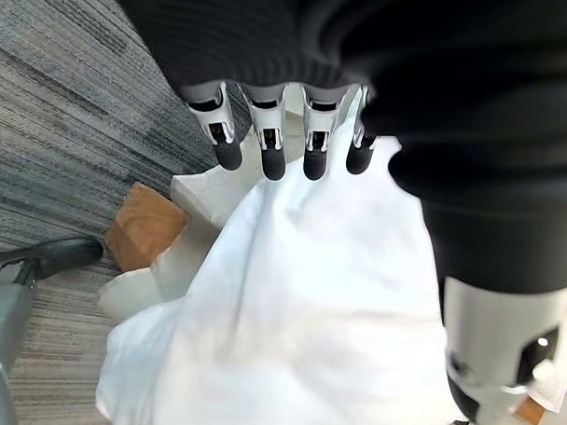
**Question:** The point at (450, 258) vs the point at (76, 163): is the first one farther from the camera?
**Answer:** no

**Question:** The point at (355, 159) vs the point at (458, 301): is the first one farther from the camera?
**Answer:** yes

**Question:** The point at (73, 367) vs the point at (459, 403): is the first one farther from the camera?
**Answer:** yes

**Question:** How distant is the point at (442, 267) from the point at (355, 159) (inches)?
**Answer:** 4.1 inches

